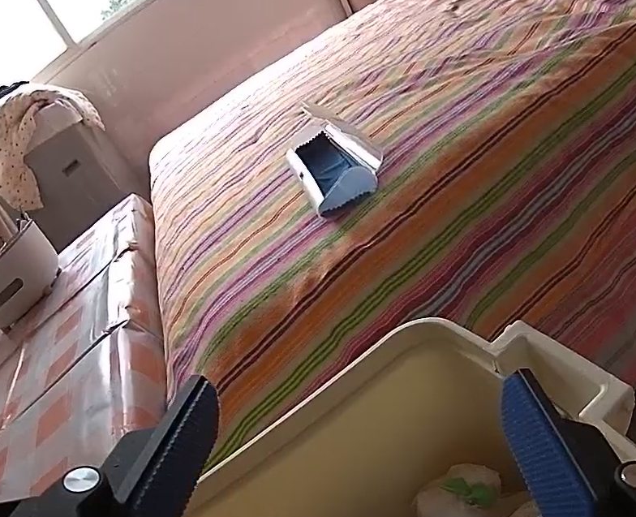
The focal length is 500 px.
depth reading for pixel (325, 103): 0.68 m
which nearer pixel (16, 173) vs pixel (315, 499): pixel (315, 499)
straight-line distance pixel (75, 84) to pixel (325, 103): 2.30 m
